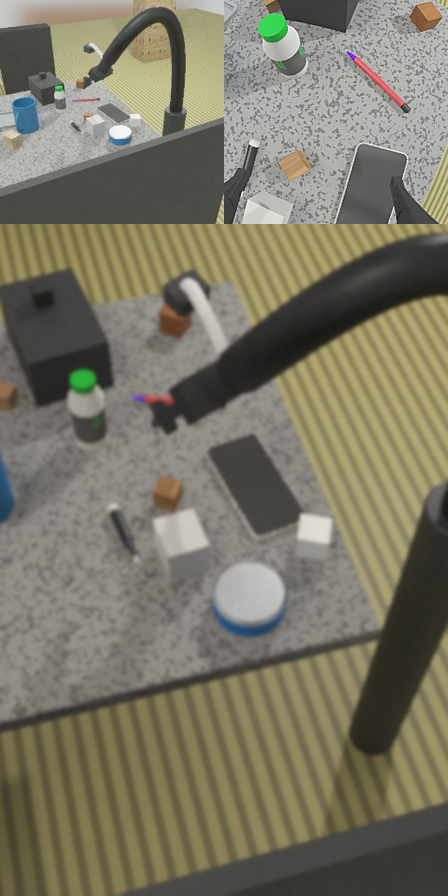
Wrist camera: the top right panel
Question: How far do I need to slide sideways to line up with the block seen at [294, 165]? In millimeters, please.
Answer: My estimate is 46 mm left.

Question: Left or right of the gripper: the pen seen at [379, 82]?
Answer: Going by the photo, right.

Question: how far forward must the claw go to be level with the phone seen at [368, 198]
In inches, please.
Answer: The phone seen at [368, 198] is 3.2 in ahead.

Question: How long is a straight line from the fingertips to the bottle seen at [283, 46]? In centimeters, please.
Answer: Looks like 14.5 cm.

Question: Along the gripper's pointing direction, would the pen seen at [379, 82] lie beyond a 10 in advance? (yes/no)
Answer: No

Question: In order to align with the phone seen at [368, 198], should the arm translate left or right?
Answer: For the phone seen at [368, 198], it's right.

